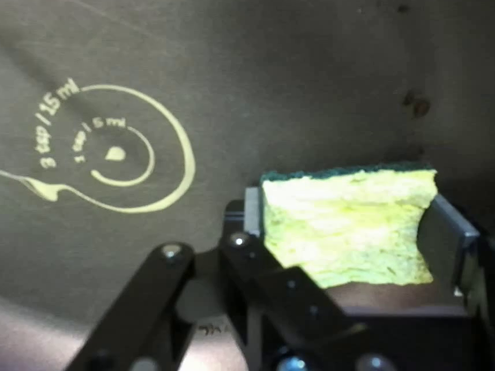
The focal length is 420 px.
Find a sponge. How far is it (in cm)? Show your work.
Location: (342, 213)
Endpoints: (348, 167), (353, 281)
Size in pixels = √((353 − 348)² + (281 − 167)²) = 114 px
Actual size ≈ 4.4 cm
Distance from the camera = focal length × actual size / size in pixels = 420 × 4.4 / 114 = 16.2 cm
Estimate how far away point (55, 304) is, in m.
0.212
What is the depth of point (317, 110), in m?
0.150
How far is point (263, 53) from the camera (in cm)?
13.9
